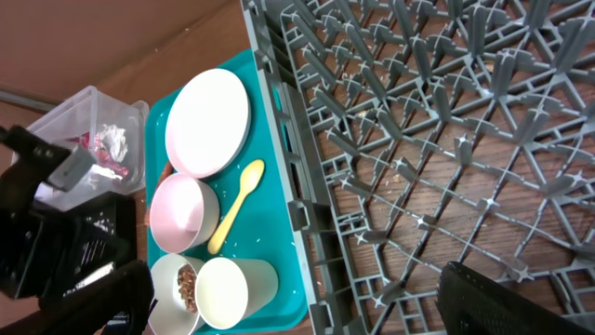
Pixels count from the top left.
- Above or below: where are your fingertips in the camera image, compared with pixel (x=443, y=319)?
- The fingertips appear above pixel (x=443, y=319) in the camera image.
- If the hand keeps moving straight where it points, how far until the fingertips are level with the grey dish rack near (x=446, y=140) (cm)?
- To be level with the grey dish rack near (x=446, y=140), the gripper must still advance 23.8 centimeters.
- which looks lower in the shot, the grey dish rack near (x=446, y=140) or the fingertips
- In the shot, the fingertips appear lower than the grey dish rack near (x=446, y=140).
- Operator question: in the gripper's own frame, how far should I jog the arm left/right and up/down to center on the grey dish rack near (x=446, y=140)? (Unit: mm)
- To line the gripper up with the grey dish rack near (x=446, y=140) in its own frame, it should move 164 millimeters to the right and 39 millimeters down.
